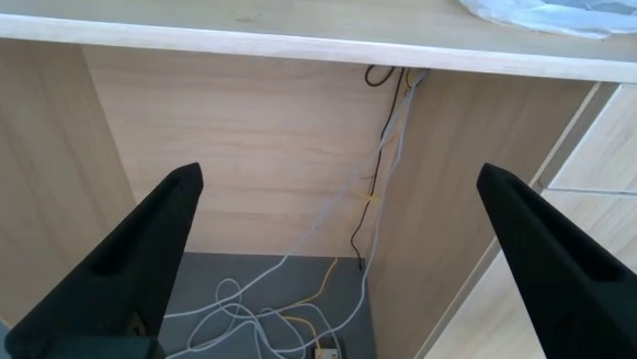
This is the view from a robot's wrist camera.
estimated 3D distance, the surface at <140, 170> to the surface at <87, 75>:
28.6 centimeters.
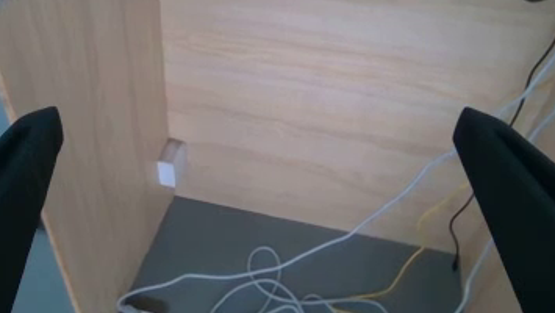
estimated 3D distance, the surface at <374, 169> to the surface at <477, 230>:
27.1 centimeters.
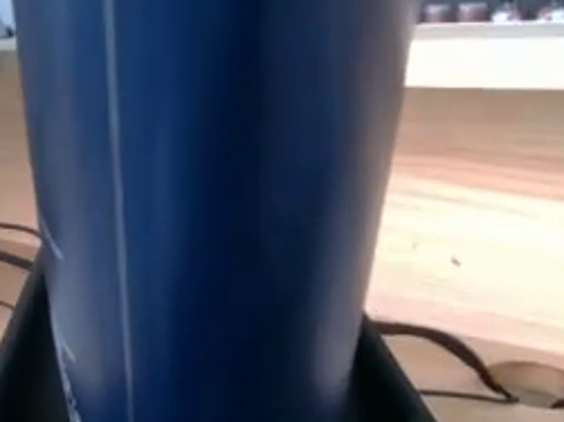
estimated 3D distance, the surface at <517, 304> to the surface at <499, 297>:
0.9 centimeters.
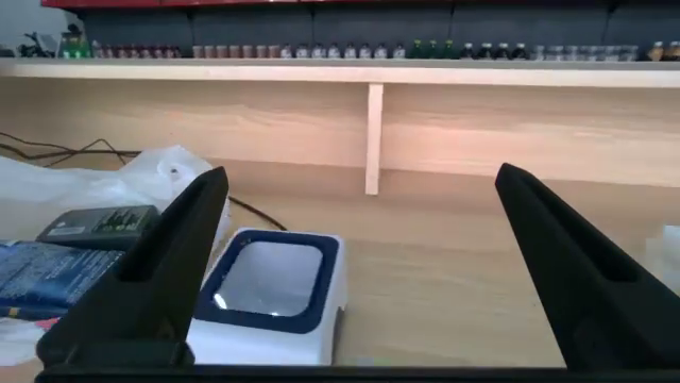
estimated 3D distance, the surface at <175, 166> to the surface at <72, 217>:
11.9 centimeters.
